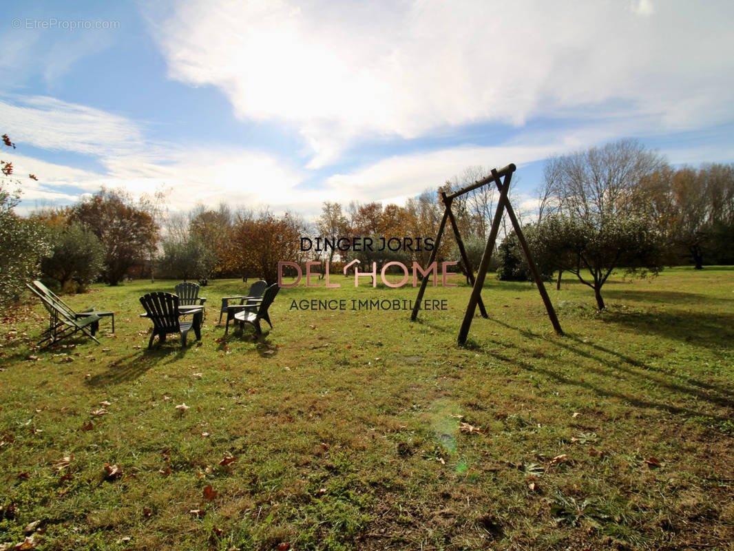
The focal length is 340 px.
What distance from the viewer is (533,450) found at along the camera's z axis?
3.19 m

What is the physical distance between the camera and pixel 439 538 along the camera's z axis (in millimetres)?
2258

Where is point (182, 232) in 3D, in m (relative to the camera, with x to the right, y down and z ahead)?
(-23.91, -5.57, 44.47)

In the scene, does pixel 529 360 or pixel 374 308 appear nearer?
pixel 529 360

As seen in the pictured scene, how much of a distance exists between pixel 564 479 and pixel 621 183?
137ft

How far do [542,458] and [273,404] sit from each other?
9.67ft

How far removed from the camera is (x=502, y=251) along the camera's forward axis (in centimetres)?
2277

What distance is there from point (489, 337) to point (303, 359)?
3.99 m

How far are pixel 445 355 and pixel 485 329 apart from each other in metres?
2.36

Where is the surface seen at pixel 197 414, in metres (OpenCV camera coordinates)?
(-1.93, 1.59, 3.92)

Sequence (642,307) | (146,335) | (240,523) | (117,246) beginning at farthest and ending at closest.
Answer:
1. (117,246)
2. (642,307)
3. (146,335)
4. (240,523)

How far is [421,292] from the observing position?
9.40m

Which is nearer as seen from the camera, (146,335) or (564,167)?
(146,335)

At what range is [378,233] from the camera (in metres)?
40.9

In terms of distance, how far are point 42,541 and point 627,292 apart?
59.2 feet

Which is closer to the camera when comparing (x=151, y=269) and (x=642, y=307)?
(x=642, y=307)

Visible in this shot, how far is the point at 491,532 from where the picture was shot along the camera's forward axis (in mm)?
2297

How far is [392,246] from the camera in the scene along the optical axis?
2117 centimetres

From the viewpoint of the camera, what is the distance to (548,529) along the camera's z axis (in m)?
2.30

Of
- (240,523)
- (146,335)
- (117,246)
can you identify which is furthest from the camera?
(117,246)

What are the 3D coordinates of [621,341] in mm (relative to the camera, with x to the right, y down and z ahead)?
(5072, 1325, 6855)

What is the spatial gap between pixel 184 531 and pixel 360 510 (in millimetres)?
1193

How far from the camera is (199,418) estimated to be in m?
3.84
